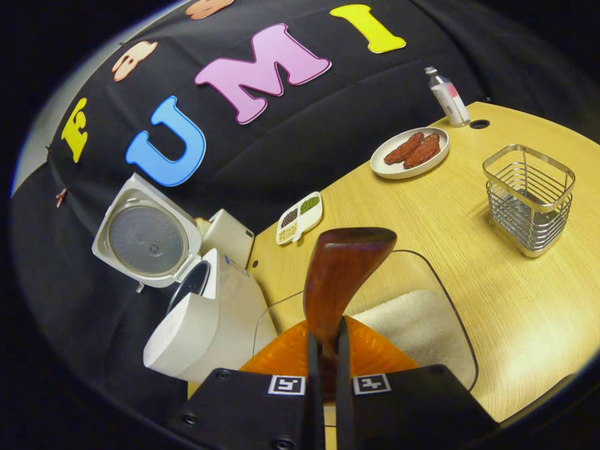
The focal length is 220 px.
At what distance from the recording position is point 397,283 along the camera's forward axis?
0.26 meters

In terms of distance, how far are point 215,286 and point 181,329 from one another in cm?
10.2

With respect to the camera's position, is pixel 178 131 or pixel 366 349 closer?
pixel 366 349

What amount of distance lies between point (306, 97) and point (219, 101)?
291 mm

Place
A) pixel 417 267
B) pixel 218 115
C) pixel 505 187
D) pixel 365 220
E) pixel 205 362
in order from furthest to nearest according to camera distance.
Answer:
1. pixel 218 115
2. pixel 365 220
3. pixel 417 267
4. pixel 205 362
5. pixel 505 187

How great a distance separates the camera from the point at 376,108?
0.57 m

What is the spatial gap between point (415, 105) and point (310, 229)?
60.0 centimetres

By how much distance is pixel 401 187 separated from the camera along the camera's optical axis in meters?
0.40

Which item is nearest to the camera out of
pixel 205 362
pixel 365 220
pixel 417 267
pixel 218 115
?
pixel 205 362

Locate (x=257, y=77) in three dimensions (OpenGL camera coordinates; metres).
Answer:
(-0.156, 0.524, -0.517)

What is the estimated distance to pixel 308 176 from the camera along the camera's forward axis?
73.0cm

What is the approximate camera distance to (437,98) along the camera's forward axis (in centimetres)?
35.6

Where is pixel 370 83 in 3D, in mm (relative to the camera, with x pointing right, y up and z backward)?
(206, 516, -517)

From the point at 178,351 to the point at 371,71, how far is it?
0.87m

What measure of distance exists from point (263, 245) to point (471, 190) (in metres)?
0.57

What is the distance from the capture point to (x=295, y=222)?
0.59m

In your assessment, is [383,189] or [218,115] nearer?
[383,189]

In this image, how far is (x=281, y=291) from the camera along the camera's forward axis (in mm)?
431

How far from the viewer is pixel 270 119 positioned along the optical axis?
60.8 centimetres

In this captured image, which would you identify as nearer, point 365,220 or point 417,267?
point 417,267

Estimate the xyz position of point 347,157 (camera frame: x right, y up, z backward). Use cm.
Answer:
(15.4, 26.2, -68.0)

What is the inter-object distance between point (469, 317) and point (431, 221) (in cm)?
18.3

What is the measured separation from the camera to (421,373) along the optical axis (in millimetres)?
55
